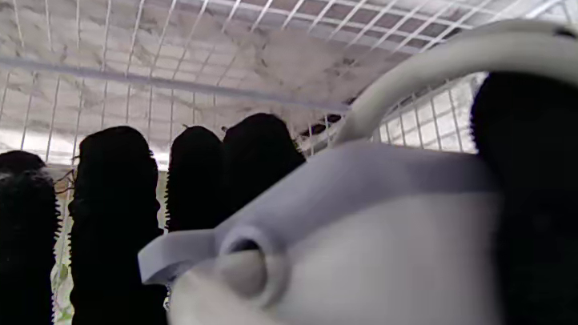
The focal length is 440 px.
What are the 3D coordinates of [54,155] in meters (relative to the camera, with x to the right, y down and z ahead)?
(-0.258, -0.007, 0.449)

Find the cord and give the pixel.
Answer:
[559,54]

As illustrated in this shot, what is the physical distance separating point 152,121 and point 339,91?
162mm

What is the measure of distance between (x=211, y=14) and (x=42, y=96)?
0.571 feet

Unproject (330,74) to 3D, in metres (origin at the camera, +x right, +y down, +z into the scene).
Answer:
(0.027, -0.062, 0.311)

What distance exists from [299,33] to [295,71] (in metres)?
0.04

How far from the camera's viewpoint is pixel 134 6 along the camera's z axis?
221 mm

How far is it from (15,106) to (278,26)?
0.767 ft

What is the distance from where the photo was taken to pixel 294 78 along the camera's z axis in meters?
0.31

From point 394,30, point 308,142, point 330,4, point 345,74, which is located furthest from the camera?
point 308,142

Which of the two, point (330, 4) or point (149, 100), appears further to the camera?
point (149, 100)

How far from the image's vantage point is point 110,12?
22.5 centimetres

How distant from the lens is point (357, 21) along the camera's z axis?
0.25 meters

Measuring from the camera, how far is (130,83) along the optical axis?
29.0 cm

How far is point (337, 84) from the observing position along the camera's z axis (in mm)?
324

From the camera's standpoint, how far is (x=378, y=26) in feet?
0.85

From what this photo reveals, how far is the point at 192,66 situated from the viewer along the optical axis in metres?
0.28

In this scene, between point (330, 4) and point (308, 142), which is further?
point (308, 142)
